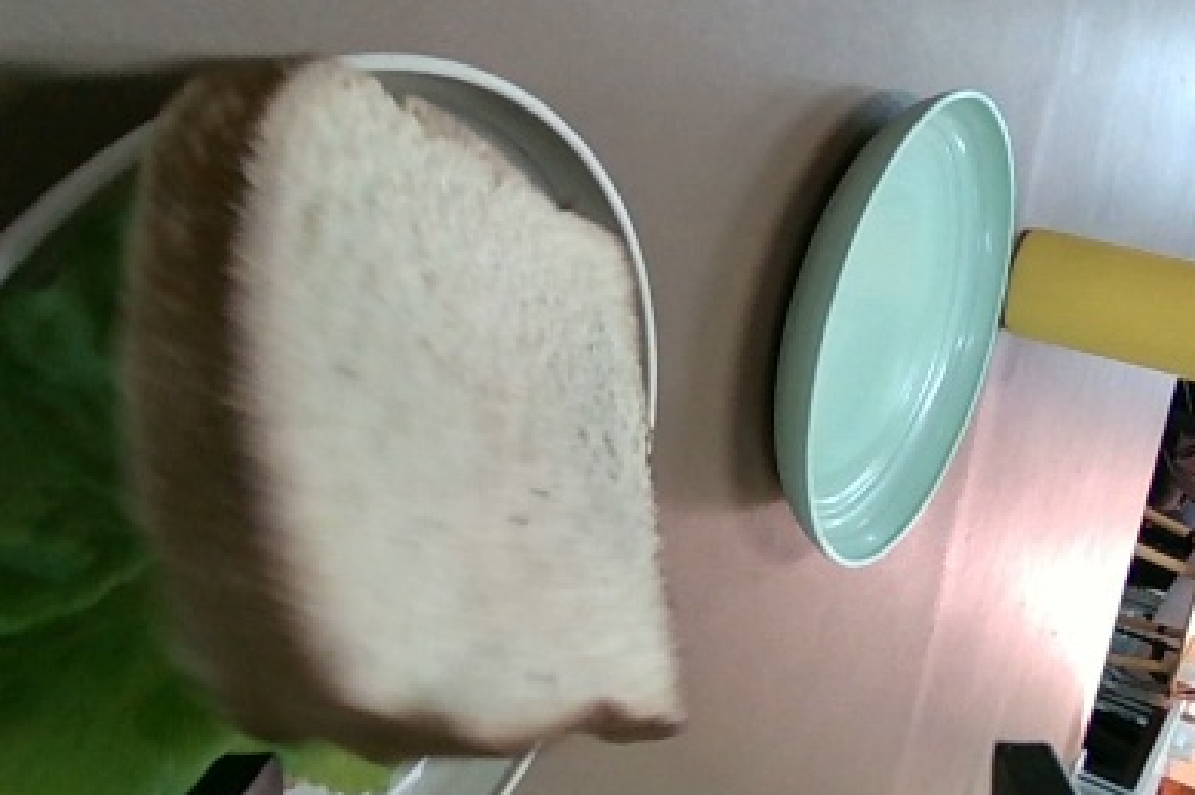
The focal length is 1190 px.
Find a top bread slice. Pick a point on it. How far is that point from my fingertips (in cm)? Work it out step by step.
Where the fingertips would meet: at (648, 770), depth ≈ 16.4 cm
Top bread slice: at (388, 428), depth ≈ 16.2 cm
Forward = object depth - fingertip depth = 16.2 - 16.4 = -0.2 cm
Right of the fingertips ≈ -3.5 cm
Down from the fingertips ≈ -4.8 cm
Total distance = √(forward² + right² + down²) = √((-0.2)² + (-3.5)² + (-4.8)²) = 5.9 cm
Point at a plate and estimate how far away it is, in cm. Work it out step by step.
Position in the image: (901, 290)
Edges: (834, 558), (951, 93)
Span in pixels = √((951 - 834)² + (558 - 93)²) = 479 px
Physical span ≈ 18.9 cm
Distance = focal length · physical span / span in pixels = 1190 · 18.9 / 479 = 47.0 cm
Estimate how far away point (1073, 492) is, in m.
1.012
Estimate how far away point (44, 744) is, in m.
0.171
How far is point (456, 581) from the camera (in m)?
0.166
